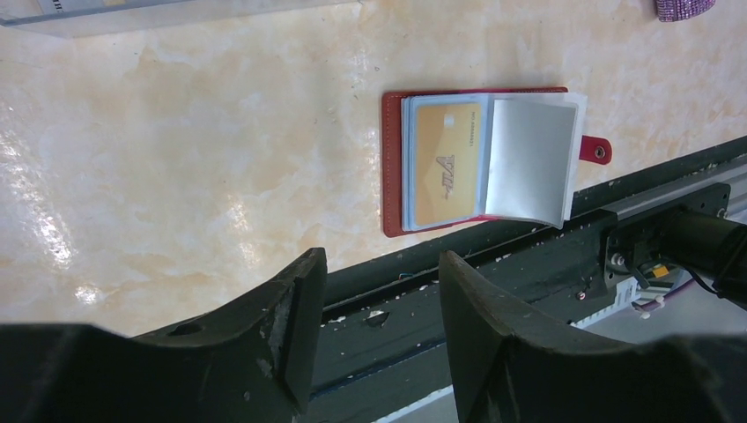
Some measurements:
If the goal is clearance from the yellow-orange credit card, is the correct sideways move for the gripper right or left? Left
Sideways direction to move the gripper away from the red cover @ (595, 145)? Left
